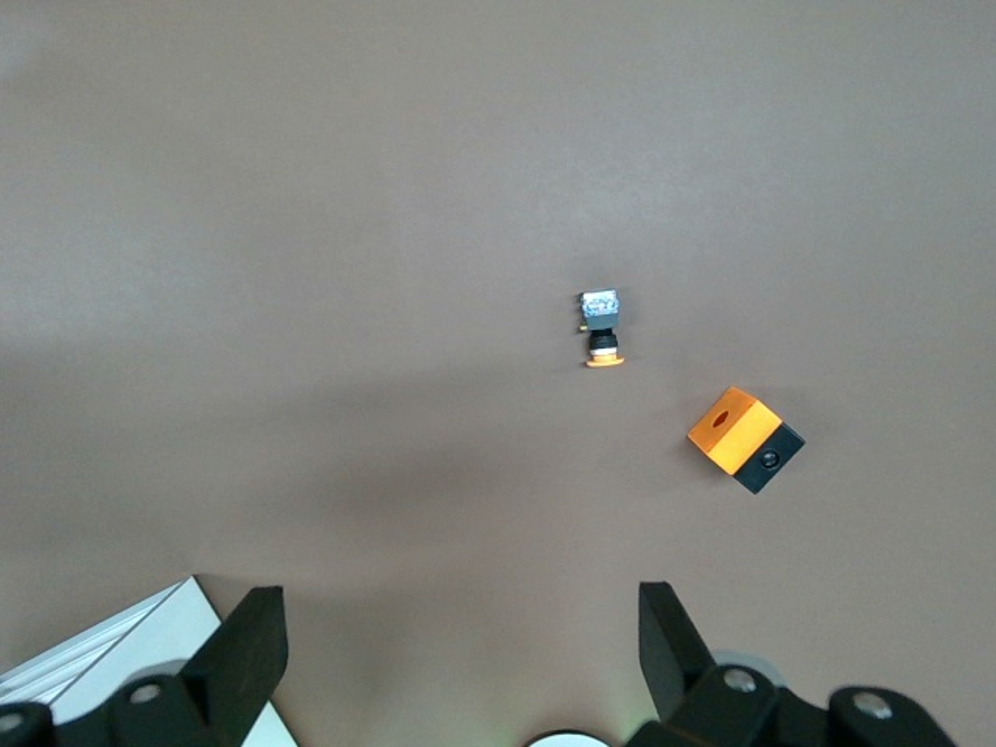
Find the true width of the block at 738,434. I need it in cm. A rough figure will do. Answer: It measures about 9 cm.
